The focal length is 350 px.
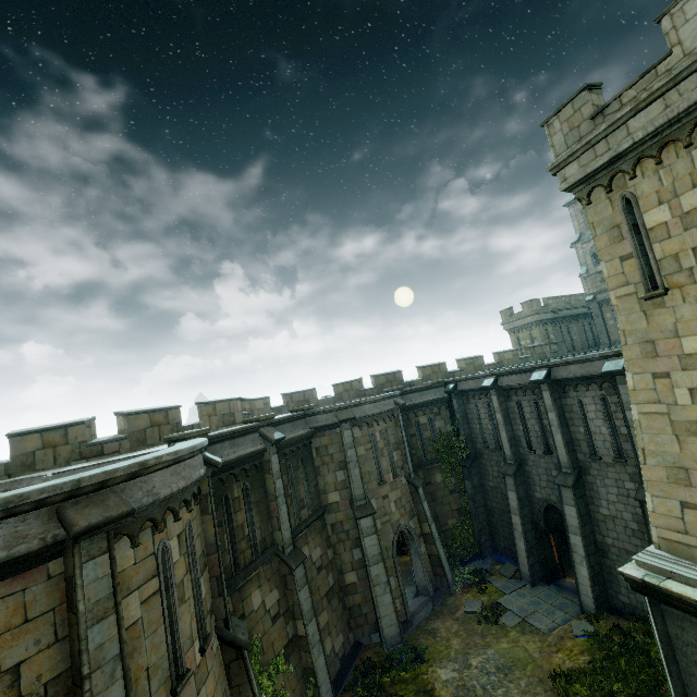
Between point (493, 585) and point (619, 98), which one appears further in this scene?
point (493, 585)

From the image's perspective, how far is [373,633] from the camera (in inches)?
603

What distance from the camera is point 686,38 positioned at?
22.4 feet

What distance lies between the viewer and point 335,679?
1334 centimetres

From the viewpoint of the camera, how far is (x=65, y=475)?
8312 millimetres

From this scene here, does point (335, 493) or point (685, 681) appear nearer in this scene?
point (685, 681)

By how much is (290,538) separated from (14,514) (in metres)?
10.1

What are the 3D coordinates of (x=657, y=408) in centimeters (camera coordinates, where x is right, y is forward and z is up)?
(725, 819, -142)

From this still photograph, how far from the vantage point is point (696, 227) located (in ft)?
23.8

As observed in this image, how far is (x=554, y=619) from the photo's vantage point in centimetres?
1443

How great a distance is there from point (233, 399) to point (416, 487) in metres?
10.6

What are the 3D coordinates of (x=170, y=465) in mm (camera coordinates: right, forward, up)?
(-3589, 7023, -2359)

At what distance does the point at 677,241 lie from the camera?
297 inches

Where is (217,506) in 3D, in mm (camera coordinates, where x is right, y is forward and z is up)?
(-4169, 11070, -5034)

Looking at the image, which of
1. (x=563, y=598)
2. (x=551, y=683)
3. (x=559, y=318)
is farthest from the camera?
(x=559, y=318)

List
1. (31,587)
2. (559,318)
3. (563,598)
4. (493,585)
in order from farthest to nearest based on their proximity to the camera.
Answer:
(559,318) → (493,585) → (563,598) → (31,587)

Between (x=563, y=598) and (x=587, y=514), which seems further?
(x=563, y=598)

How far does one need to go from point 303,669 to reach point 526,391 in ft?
47.9

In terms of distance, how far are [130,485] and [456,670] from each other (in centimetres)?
1415

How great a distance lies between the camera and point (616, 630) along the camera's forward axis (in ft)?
41.4

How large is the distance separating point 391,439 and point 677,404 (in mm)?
12423

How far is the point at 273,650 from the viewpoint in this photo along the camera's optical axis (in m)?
11.4

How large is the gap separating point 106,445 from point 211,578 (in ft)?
20.9
